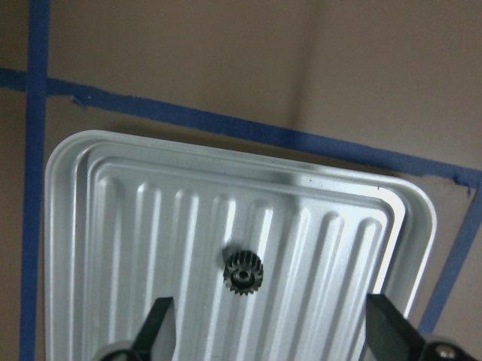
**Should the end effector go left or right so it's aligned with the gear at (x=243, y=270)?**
left

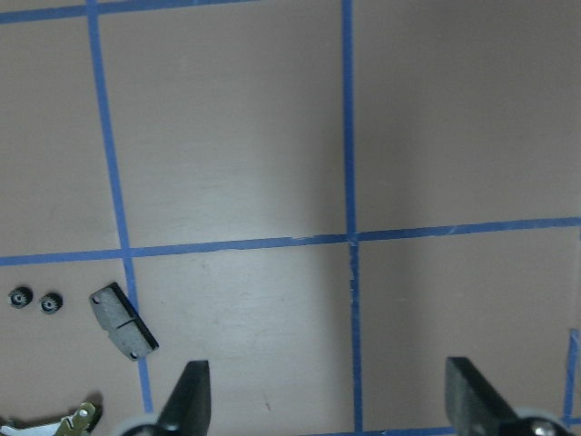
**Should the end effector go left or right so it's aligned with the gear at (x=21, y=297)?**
left

